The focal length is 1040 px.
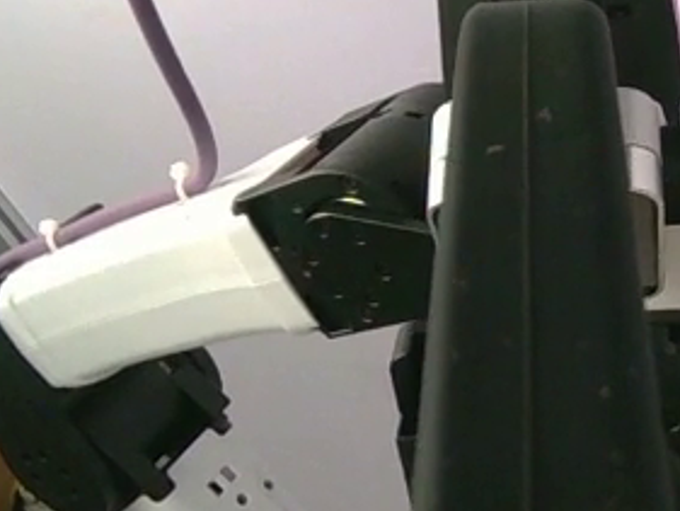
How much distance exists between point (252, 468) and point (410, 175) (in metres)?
0.267

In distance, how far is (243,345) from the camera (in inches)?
33.76

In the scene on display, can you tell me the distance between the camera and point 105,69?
0.789m

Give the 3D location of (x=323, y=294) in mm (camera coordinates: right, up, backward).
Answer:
(-4, -13, -356)

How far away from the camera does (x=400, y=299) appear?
0.332 m

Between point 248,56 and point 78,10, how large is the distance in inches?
4.71

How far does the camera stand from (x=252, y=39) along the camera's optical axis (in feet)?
2.458

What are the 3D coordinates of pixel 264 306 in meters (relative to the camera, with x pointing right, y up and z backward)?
(-0.025, -0.019, -0.384)

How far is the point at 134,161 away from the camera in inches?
32.00

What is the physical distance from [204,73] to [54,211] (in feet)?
0.565

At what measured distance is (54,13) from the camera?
2.559 feet

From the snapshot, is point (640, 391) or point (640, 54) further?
point (640, 54)

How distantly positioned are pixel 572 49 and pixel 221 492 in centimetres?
46.5

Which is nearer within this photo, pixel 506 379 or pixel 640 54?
pixel 506 379

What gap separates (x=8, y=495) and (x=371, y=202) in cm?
139.2

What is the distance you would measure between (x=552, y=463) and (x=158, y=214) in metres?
0.368

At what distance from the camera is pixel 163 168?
0.809m

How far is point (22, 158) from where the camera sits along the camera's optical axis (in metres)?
0.838

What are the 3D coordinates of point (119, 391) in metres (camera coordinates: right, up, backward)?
(-0.099, -0.064, -0.510)

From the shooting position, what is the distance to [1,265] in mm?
496
